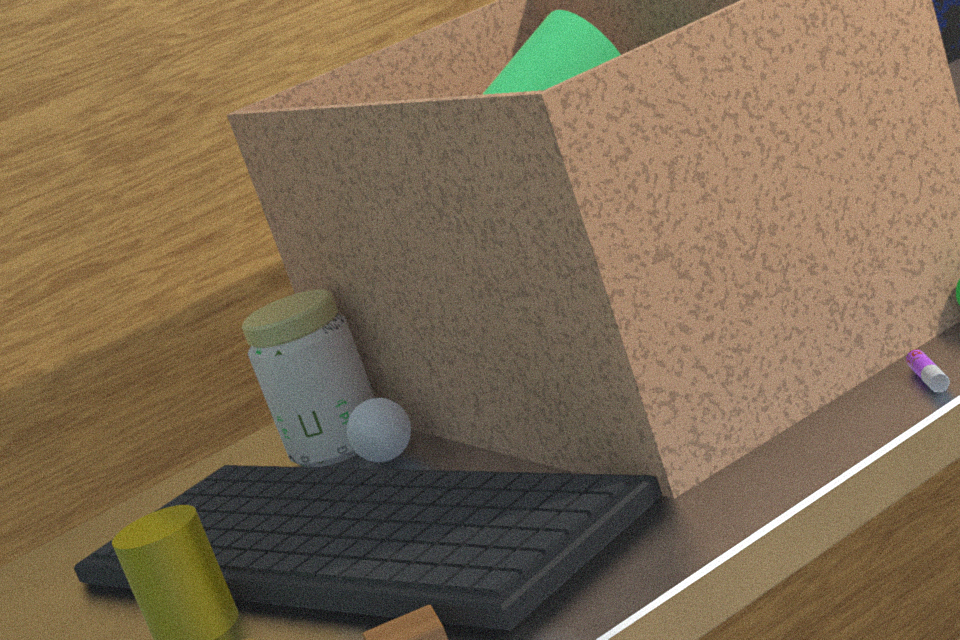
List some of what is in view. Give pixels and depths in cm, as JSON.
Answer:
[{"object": "jar", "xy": [308, 374], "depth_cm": 108.8}, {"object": "ball", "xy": [378, 430], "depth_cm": 106.1}]

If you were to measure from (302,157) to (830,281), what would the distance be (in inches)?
13.54

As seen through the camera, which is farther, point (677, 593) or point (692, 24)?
point (692, 24)

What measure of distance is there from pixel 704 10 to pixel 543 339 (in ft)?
0.98

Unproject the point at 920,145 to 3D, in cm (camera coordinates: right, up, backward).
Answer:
(24.4, 9.7, -96.1)

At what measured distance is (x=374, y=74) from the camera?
1.20 meters

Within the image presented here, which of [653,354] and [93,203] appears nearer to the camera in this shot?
[653,354]

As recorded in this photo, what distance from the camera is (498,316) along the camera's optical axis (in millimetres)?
961

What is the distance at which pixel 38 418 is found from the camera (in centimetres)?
137.2

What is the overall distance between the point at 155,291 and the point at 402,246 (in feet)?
1.49

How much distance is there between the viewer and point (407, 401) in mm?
1111

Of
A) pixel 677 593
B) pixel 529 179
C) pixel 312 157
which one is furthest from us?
pixel 312 157

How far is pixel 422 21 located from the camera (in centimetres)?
153.7

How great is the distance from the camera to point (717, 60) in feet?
2.90

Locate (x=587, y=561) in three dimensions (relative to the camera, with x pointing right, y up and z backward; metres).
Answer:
(0.053, -0.119, -0.852)

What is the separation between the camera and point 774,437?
92.0 cm

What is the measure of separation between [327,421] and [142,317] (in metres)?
0.37

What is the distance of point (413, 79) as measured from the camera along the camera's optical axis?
3.995 ft
